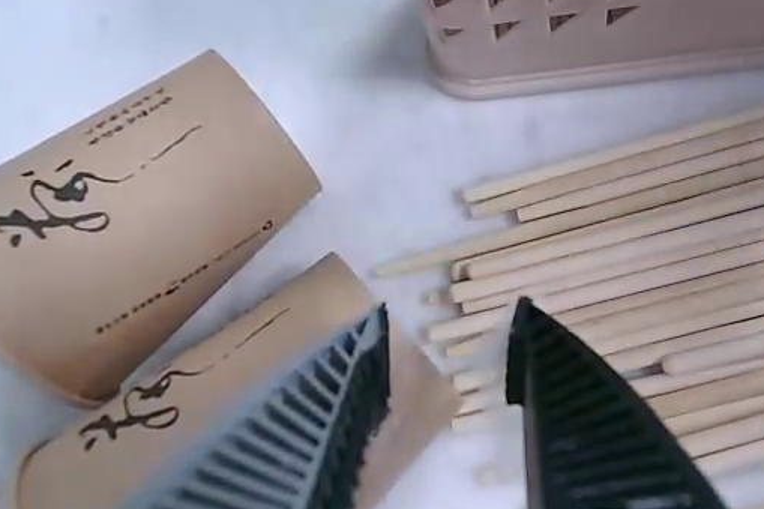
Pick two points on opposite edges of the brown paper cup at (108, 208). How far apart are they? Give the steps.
True size ~ 5.7 cm
Endpoints: (44, 143), (201, 302)
Size in the image = sqrt((201 - 44)**2 + (302 - 143)**2) = 223 px
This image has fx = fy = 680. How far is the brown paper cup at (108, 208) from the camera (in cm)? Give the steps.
Distance from the camera = focal length * true size / size in the image = 680 * 5.7 / 223 = 17.4 cm
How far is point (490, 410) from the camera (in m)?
0.19
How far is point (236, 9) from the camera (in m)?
0.25
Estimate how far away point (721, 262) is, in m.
0.19
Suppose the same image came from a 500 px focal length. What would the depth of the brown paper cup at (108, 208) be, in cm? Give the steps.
Distance from the camera = focal length * true size / size in the image = 500 * 5.7 / 223 = 12.8 cm
